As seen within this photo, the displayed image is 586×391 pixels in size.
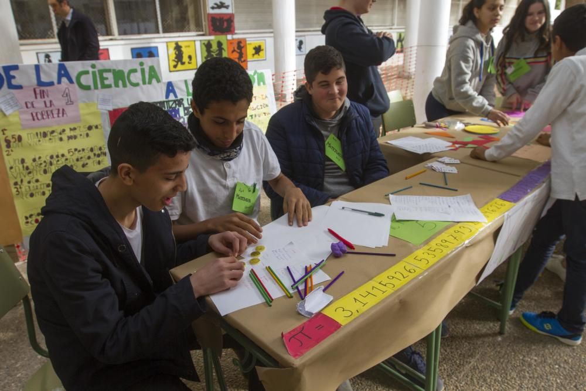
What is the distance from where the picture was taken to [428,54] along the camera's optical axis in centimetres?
495

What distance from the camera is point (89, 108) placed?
2416 mm

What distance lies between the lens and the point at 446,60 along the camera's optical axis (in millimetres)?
2738

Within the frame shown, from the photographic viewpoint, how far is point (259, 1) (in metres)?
6.65

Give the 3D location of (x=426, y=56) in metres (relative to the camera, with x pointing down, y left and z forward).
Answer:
(-1.72, -1.65, 4.97)

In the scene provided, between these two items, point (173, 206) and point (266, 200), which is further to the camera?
point (266, 200)

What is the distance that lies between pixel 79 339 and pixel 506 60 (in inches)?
120

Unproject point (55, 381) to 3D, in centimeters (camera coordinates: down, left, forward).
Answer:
(51, 66, 111)

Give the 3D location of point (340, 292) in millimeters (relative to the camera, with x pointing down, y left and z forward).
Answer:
(242, -117, 999)

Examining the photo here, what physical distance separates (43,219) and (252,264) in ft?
1.70

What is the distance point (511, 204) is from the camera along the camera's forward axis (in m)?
1.48

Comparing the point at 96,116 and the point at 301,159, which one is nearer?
the point at 301,159

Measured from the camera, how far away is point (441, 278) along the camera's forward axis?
1.12 metres

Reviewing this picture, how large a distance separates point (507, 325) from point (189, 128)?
1.74m

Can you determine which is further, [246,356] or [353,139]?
[353,139]

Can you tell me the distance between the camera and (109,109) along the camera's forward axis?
8.16ft

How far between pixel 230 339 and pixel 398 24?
970 cm

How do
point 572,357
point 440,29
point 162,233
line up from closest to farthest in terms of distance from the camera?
point 162,233, point 572,357, point 440,29

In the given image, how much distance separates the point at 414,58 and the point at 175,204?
8342 mm

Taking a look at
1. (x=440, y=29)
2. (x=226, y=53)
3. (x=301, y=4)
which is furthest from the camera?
(x=301, y=4)

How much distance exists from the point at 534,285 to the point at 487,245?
1.25 metres

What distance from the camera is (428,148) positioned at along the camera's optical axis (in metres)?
2.19

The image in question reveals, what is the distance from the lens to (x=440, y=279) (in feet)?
3.66
